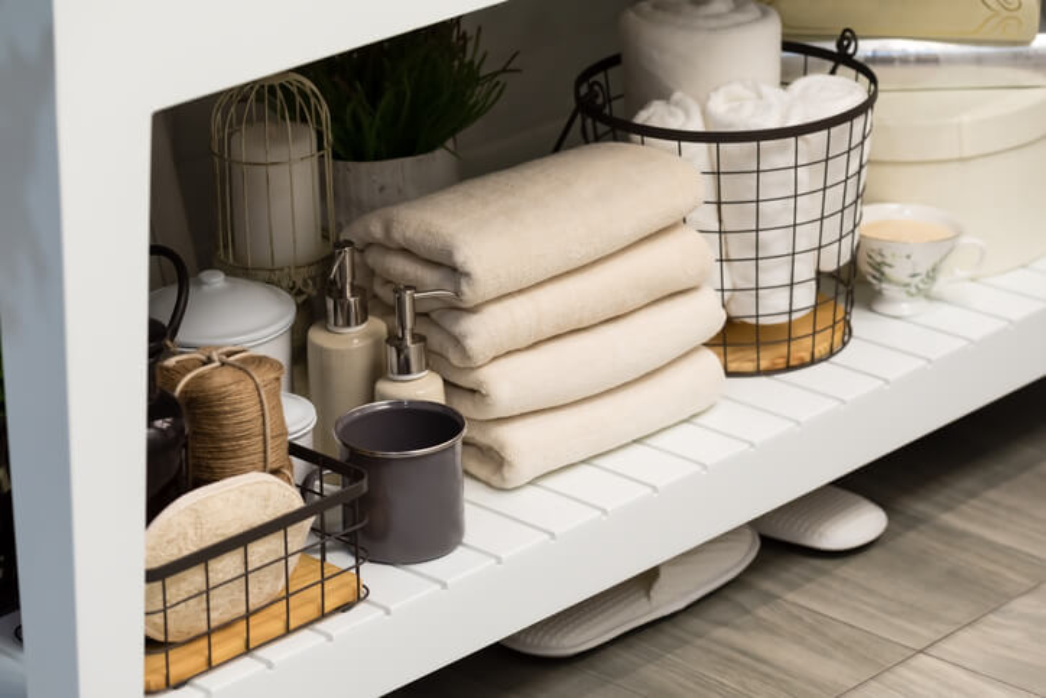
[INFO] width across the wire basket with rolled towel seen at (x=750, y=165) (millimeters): 303
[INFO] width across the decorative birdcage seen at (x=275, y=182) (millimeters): 101
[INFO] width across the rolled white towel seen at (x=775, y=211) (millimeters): 87
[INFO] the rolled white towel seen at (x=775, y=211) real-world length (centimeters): 22.5
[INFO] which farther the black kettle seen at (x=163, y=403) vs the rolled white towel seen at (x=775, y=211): rolled white towel
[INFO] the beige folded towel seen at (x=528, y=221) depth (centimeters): 214.1
